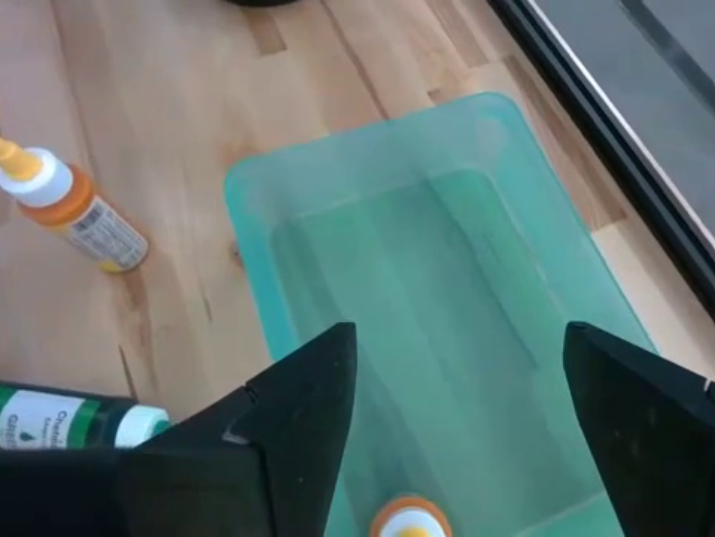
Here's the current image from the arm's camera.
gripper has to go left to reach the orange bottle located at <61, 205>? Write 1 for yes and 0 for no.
1
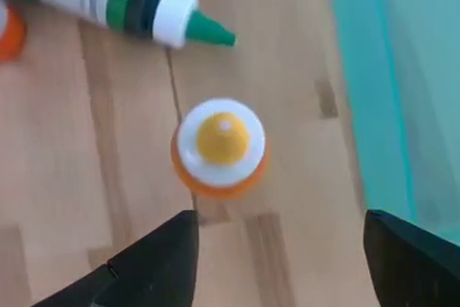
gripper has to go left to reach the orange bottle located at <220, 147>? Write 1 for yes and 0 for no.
1
